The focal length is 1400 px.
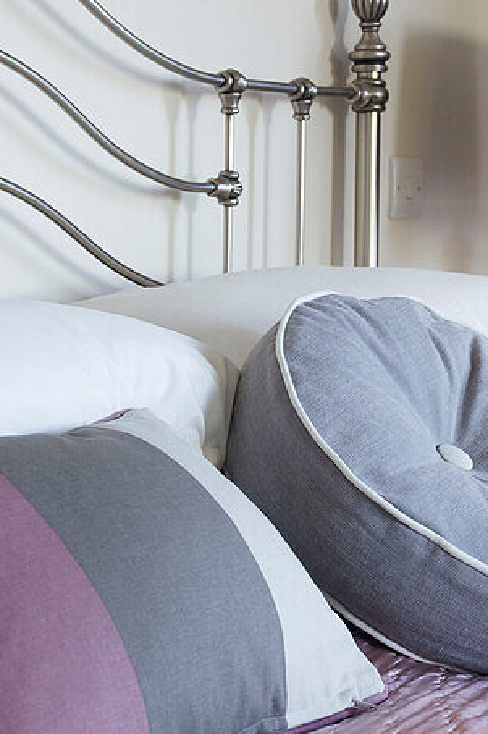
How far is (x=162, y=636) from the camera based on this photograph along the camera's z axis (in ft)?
2.99

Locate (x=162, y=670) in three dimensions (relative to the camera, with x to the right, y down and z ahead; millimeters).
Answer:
(-52, 192, 898)

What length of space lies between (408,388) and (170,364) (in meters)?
0.22

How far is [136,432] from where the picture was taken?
111 cm

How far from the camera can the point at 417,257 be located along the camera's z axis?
2450 millimetres

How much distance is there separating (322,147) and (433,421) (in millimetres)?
965

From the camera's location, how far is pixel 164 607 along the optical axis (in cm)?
92

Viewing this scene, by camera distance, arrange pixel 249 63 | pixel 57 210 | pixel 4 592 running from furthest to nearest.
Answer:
pixel 249 63
pixel 57 210
pixel 4 592

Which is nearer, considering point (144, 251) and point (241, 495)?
point (241, 495)

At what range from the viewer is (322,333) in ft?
4.19

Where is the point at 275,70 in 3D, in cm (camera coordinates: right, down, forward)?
(5, -44, 208)

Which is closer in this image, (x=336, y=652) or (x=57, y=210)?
(x=336, y=652)

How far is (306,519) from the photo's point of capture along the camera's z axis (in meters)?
1.17

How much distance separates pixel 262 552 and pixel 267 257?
1.08 m

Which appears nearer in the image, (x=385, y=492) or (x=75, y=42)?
(x=385, y=492)

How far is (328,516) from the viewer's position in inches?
45.7

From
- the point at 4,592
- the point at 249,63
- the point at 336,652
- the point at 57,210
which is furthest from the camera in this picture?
the point at 249,63

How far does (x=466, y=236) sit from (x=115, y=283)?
3.19ft

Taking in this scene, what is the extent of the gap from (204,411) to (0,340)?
23 centimetres

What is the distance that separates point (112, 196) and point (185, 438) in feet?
2.30

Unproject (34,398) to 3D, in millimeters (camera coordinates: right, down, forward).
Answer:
(-170, 25, 1139)

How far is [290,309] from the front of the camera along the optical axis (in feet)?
4.31

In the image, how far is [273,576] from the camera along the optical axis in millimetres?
1043
